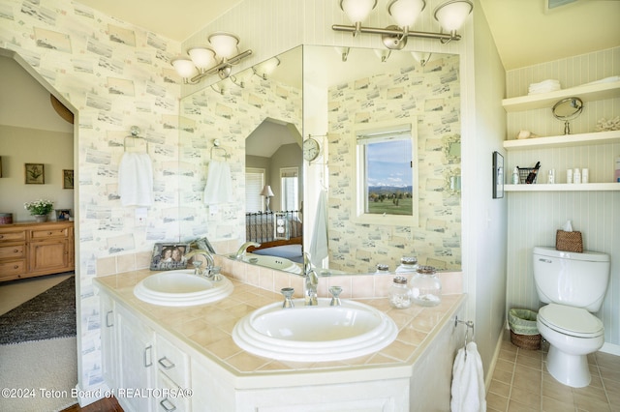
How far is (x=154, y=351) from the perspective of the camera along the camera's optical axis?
1.34 meters

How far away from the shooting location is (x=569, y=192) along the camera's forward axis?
268 centimetres

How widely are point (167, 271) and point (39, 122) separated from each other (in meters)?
4.91

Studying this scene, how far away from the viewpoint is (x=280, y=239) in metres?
1.73

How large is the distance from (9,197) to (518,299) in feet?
23.5

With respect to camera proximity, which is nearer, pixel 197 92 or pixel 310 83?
pixel 310 83

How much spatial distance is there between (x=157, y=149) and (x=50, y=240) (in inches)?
162

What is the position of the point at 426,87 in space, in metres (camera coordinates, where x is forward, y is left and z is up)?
(1.63, -0.63, 0.65)

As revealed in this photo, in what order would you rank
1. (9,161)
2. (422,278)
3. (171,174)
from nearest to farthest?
(422,278) < (171,174) < (9,161)

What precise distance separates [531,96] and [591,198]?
103 cm

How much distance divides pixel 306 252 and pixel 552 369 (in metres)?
2.15

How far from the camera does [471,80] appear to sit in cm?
163

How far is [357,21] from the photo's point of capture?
1.46 meters

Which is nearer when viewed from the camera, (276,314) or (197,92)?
(276,314)

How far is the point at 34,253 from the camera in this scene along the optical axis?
15.3 ft

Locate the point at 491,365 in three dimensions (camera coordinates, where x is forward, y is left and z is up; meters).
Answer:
(2.22, -1.34, -1.18)

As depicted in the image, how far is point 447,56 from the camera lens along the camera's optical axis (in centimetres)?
164

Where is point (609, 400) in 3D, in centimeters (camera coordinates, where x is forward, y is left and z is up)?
(194, -194, -126)

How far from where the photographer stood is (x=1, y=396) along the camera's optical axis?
78.6 inches

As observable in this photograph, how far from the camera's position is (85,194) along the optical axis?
190 cm

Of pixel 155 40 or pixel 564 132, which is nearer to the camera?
pixel 155 40

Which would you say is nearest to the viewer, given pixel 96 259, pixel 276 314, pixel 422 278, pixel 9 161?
pixel 276 314

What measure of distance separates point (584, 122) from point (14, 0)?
412cm
